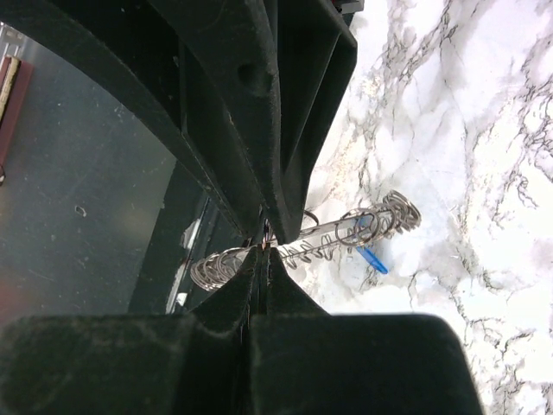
Which object, the blue tag at (372,260) or the surface at (11,221), has more distance to the camera? Reply in plain English.
Answer:
Looks like the surface at (11,221).
How much further away from here is the surface at (456,108) than the surface at (282,194) (meters)? Reply in plain English.
Answer:
Depth difference is 0.196 m.
Give me the range from the camera to the surface at (383,119). Give it in meters. Reply in plain English.
Answer:
It's 0.340 m away.
So how far away from us is the surface at (166,51) in this picture (meters)? Reply in plain English.
Answer:
Around 0.091 m.
From where this photo was taken, how far away is the surface at (464,284) (meters)? Reply in plain English.
Answer:
About 0.300 m.
Give me the range from the camera to the surface at (404,62). Give it in meters. Reply in plain English.
Answer:
Looks like 0.337 m.
Report the point-to-point distance between the surface at (282,194) and the blue tag at (372,260). Give it in meters. Reply in plain English.
Answer:
Around 0.236 m, point to point.
